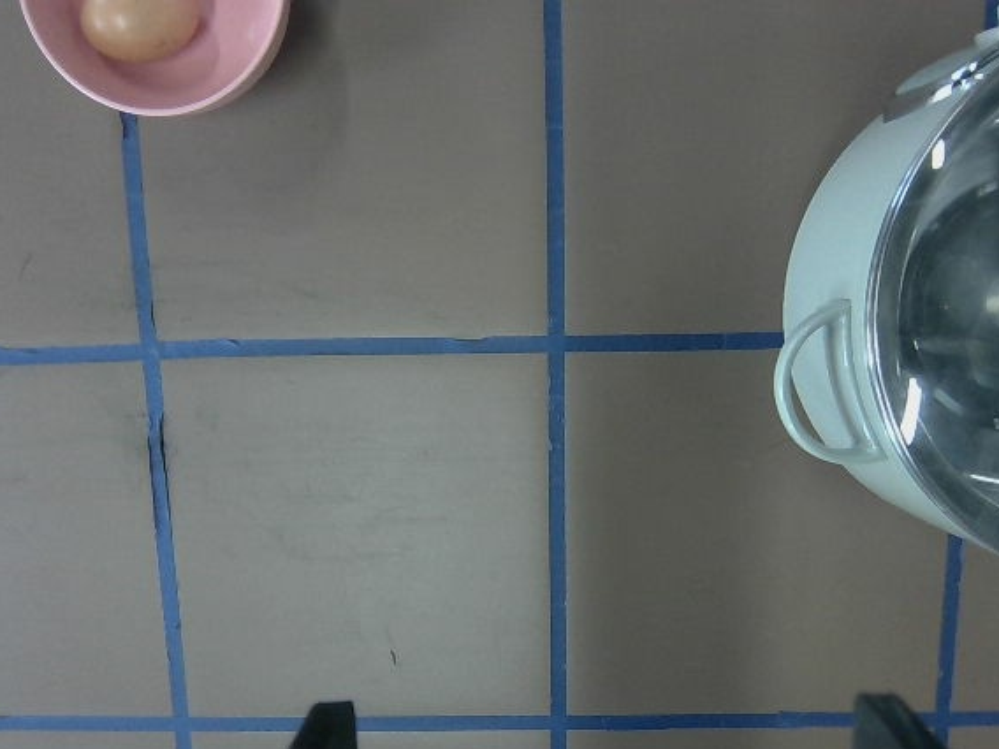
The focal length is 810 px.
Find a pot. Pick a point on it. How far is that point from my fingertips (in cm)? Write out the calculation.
Where the fingertips would meet: pixel (597, 716), depth ≈ 16.0 cm
Pot: pixel (838, 229), depth ≈ 37.5 cm
Forward = object depth - fingertip depth = 37.5 - 16.0 = 21.5 cm
Right of the fingertips ≈ 12.7 cm
Down from the fingertips ≈ -14.7 cm
Total distance = √(forward² + right² + down²) = √(21.5² + 12.7² + (-14.7)²) = 29.0 cm
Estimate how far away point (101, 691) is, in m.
0.521
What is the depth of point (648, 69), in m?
0.455
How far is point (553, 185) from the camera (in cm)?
46.6
